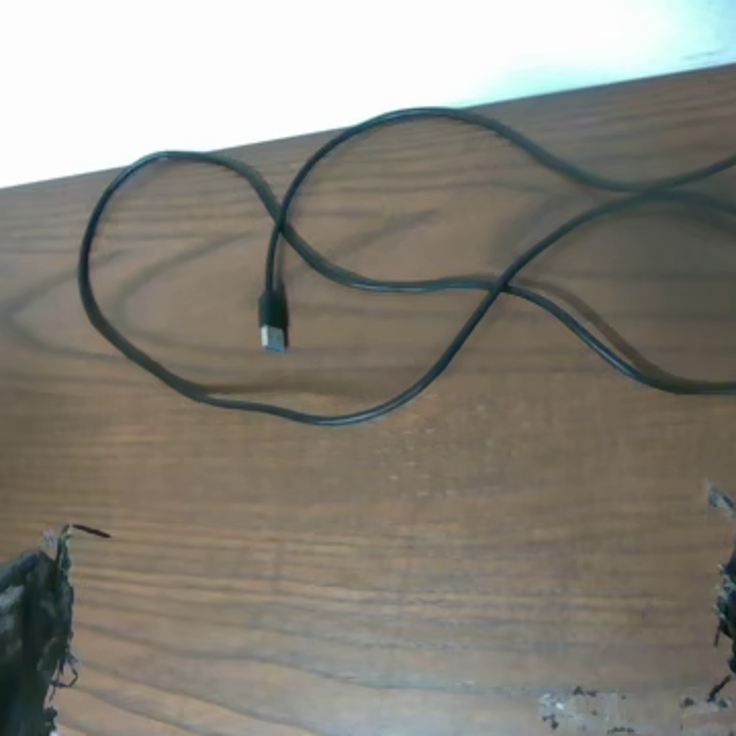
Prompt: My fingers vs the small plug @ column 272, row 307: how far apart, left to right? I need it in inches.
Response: For the small plug @ column 272, row 307: 2.3 in left.

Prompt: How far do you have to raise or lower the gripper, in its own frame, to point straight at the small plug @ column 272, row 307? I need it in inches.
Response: The gripper should go 2.1 in down.

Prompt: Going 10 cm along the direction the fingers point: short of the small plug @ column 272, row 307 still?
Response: Yep.

